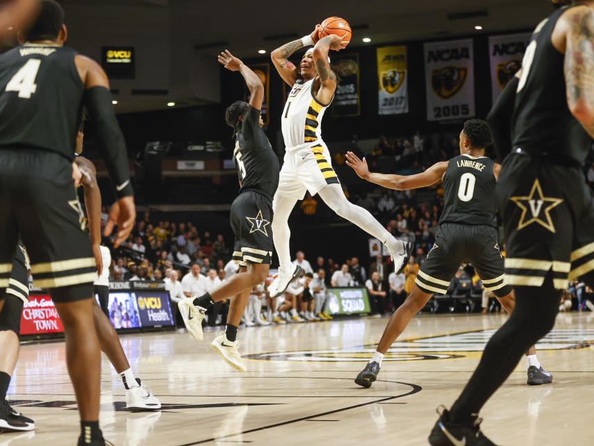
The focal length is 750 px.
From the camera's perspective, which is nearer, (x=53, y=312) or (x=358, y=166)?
(x=358, y=166)

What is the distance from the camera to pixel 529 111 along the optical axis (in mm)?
3093

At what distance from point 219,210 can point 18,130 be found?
27313 millimetres

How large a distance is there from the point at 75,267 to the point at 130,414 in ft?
5.90

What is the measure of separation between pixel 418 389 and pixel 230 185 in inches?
1014

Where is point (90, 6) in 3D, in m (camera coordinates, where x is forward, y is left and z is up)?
(24.55, 6.83, 7.14)

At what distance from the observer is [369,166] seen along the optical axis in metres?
27.9

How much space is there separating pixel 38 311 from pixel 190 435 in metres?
10.3

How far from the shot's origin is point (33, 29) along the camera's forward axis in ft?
10.4

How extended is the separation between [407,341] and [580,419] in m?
6.81

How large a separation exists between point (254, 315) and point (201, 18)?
38.8 feet

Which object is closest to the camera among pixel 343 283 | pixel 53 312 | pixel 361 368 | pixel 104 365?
pixel 361 368

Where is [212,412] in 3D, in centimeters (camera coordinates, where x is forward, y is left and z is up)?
(445, 51, -113)

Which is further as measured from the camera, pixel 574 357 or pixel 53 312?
pixel 53 312

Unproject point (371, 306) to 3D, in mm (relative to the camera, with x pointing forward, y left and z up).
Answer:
(22150, -2211, -2491)

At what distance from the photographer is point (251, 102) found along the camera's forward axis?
247 inches

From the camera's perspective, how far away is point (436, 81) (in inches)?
1013

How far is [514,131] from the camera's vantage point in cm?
321

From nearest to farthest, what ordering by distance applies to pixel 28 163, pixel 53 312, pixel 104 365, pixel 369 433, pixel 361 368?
pixel 28 163 < pixel 369 433 < pixel 361 368 < pixel 104 365 < pixel 53 312

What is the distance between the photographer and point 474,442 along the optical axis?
9.85 ft

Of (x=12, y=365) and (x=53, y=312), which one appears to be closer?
(x=12, y=365)

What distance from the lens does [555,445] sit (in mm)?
3241

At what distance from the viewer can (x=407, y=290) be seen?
2219 cm
